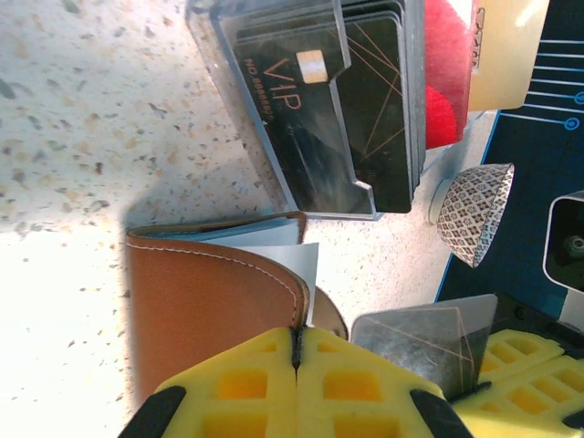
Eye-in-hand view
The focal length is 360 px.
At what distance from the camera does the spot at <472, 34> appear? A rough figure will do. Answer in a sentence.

In this image, the depth of the spot at <472, 34> is roughly 5 inches.

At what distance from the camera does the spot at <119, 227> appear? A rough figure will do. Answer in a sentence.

In this image, the depth of the spot at <119, 227> is roughly 5 inches.

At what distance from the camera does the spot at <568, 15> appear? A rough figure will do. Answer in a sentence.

In this image, the depth of the spot at <568, 15> is roughly 20 inches.

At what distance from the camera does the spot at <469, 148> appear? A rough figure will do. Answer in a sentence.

In this image, the depth of the spot at <469, 148> is roughly 18 inches.

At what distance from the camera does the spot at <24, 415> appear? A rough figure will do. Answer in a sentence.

In this image, the depth of the spot at <24, 415> is roughly 4 inches.

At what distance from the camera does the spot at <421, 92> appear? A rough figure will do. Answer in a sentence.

In this image, the depth of the spot at <421, 92> is roughly 5 inches.

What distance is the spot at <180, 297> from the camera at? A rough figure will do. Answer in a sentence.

The range from the camera to the spot at <180, 297> is 5 inches.

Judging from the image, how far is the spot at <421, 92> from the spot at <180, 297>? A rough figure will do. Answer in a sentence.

The Euclidean distance from the spot at <421, 92> to the spot at <180, 297> measures 4 inches.

